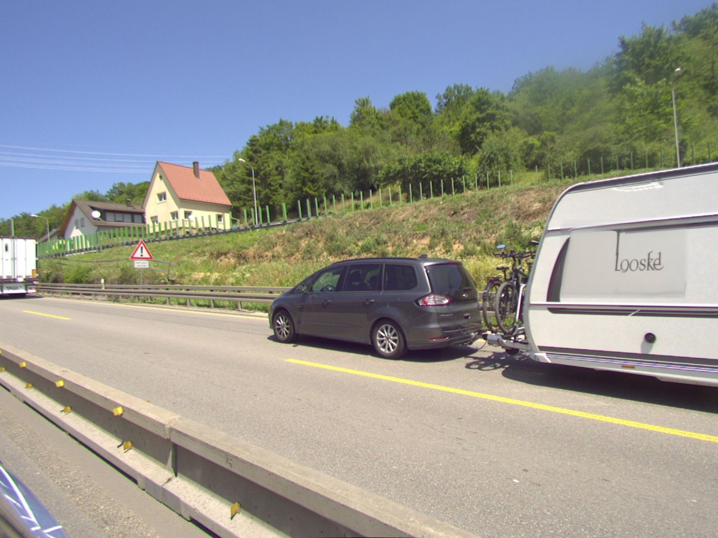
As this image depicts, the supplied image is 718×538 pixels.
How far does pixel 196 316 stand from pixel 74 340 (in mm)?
5359

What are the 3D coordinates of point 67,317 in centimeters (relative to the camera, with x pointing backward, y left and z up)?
(-1698, 1081, -175)

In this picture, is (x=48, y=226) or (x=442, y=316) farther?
(x=48, y=226)

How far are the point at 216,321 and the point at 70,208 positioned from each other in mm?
67706

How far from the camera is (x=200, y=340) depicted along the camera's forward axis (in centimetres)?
1012

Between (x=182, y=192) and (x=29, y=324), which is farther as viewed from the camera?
(x=182, y=192)

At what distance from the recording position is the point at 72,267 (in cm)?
3528

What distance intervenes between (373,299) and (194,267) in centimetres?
2184

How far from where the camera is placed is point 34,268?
96.0ft

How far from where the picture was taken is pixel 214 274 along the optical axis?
26.1 meters

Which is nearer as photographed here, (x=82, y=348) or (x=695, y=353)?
(x=695, y=353)

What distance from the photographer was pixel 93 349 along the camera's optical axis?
941cm

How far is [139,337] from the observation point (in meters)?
11.0

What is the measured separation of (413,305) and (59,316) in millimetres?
16201

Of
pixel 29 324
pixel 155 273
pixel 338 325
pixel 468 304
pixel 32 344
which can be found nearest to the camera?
pixel 468 304

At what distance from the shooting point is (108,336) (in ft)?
37.3

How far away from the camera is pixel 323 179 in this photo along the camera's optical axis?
179ft

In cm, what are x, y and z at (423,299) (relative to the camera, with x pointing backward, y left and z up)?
(-700, -102, -47)

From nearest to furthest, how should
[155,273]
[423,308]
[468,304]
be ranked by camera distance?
[468,304], [423,308], [155,273]

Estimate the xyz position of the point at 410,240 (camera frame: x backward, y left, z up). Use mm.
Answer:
(-21796, -2548, 1339)

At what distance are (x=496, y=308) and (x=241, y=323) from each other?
359 inches

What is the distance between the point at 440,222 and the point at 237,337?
548 inches

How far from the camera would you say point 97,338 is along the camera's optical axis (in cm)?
1107
